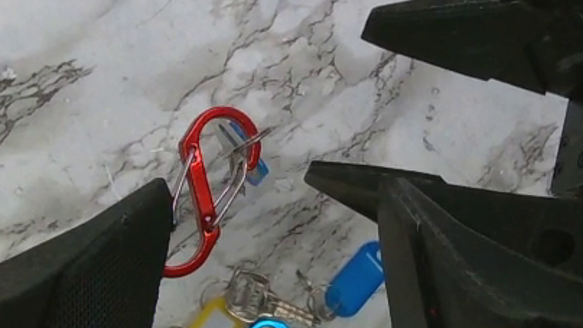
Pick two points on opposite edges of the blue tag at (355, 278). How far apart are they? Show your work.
True span ~ 2.2 cm
Edges: (342, 267), (372, 294)
Apparent span = sqrt((372 - 342)**2 + (294 - 267)**2) = 40 px
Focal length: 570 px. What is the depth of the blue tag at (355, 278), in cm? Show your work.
Distance = focal length * true span / apparent span = 570 * 2.2 / 40 = 31.4 cm
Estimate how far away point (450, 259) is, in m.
0.089
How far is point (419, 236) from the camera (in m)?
0.103
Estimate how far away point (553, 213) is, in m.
0.126
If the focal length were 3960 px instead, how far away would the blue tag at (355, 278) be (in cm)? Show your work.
Distance = focal length * true span / apparent span = 3960 * 2.2 / 40 = 217.8 cm
